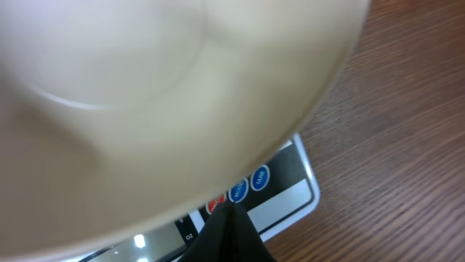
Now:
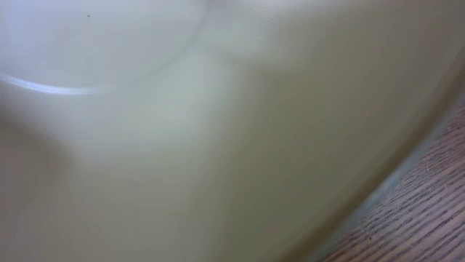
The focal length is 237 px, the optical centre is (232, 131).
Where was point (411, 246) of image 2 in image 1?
[374, 234]
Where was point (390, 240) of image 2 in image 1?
[356, 229]
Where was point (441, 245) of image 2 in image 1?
[399, 233]
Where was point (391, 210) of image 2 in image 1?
[356, 203]
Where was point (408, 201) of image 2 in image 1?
[370, 196]
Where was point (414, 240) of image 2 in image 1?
[376, 229]
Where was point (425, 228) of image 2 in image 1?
[385, 218]
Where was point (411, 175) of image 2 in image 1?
[372, 173]
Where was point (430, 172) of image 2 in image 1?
[388, 171]
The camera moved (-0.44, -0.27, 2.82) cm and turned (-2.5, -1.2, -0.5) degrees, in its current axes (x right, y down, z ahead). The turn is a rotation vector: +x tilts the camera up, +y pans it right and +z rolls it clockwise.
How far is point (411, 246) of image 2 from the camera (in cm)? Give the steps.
In image 1: (374, 234)
Lens distortion: small
Corrected for the turn = (374, 234) rotated by (2.5, 1.2, 0.5) degrees = (377, 224)
Parallax in x = 377 - 411 = -34 px
Pixels from centre = 377 - 232 = 145 px
Depth = (focal length * move right - pixels from centre * move ahead) / parallax = (237 * (-0.44) - 145 * 2.82) / (-34) = (-104.28 - 408.9) / (-34) = -513.18 / (-34) = 15.1 cm
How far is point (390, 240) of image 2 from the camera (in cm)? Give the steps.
In image 1: (356, 229)
Lens distortion: small
Corrected for the turn = (356, 229) rotated by (2.5, 1.2, 0.5) degrees = (359, 219)
Parallax in x = 359 - 390 = -31 px
Pixels from centre = 359 - 232 = 127 px
Depth = (focal length * move right - pixels from centre * move ahead) / parallax = (237 * (-0.44) - 127 * 2.82) / (-31) = (-104.28 - 358.14) / (-31) = -462.42 / (-31) = 14.9 cm
